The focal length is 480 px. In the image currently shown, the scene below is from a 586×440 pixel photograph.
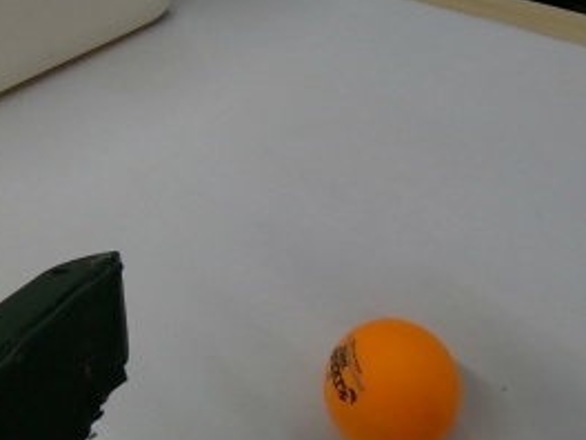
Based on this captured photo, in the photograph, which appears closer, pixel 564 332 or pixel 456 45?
pixel 564 332

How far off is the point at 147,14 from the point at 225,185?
18.7cm

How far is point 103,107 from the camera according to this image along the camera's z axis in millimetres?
294

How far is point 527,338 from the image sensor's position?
0.544 feet

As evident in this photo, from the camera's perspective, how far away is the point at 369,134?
0.827ft

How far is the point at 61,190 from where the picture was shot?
245 millimetres

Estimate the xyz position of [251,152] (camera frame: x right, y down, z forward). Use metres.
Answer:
(-0.021, -0.035, 0.251)

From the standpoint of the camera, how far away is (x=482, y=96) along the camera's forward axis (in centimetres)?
26.4

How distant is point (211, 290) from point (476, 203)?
0.120 metres

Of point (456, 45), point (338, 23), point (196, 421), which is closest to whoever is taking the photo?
point (196, 421)

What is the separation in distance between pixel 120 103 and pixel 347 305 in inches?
7.70

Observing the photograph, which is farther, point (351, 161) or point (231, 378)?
point (351, 161)

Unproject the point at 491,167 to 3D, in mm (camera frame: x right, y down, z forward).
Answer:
(95, -25, 226)

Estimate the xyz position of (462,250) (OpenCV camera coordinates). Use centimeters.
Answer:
(7.0, 1.2, 19.5)

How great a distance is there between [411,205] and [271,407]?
0.107 metres

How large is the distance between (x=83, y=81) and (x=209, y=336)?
21.6cm

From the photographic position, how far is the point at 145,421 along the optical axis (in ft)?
0.525

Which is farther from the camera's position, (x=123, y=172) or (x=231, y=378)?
(x=123, y=172)

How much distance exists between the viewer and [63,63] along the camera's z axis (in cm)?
33.4

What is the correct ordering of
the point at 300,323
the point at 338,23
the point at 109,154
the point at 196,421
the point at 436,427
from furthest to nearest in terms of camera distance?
the point at 338,23 → the point at 109,154 → the point at 300,323 → the point at 196,421 → the point at 436,427

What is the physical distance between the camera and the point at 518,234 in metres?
0.197

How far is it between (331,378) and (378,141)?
14.5 centimetres

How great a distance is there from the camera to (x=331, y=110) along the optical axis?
0.887ft
